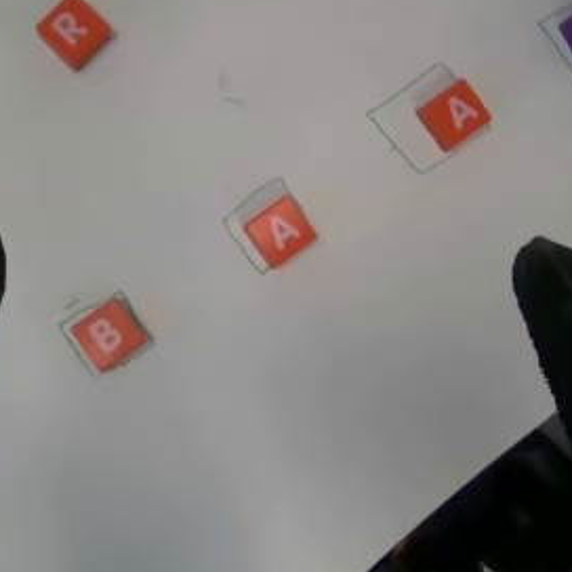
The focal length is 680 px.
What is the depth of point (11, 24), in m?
0.391
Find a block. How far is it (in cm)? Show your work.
Position in the image: (72, 30)
Edges: (53, 9), (96, 53)
Size in the image = sqrt((96 - 53)^2 + (53 - 9)^2) = 62 px
True size: about 3.4 cm
Depth = focal length * true size / size in the image = 680 * 3.4 / 62 = 37.3 cm
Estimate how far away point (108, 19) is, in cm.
39.5
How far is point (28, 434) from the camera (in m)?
0.375
